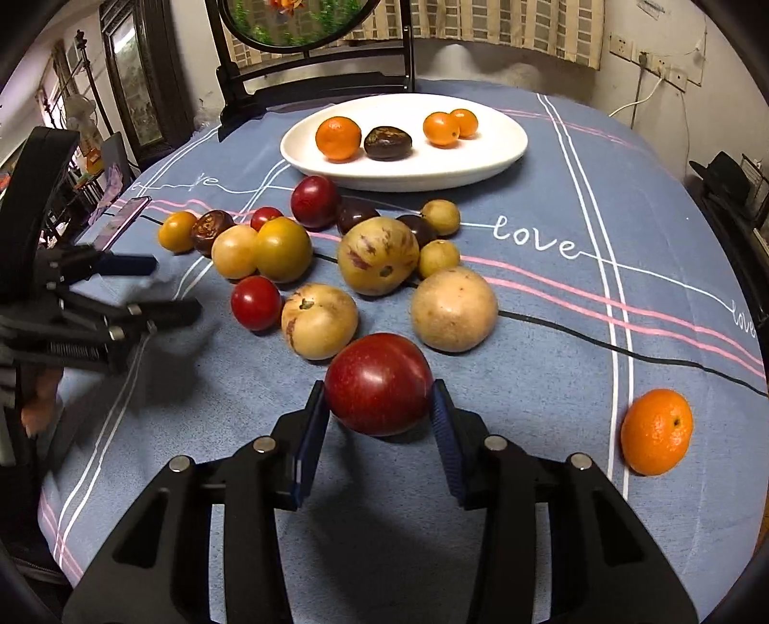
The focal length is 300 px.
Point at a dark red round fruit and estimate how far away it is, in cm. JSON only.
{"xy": [380, 381], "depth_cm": 10.0}
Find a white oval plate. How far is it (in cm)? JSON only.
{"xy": [500, 149], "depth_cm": 24.8}
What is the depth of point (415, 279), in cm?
17.9
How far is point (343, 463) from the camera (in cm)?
12.0
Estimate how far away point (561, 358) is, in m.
0.14
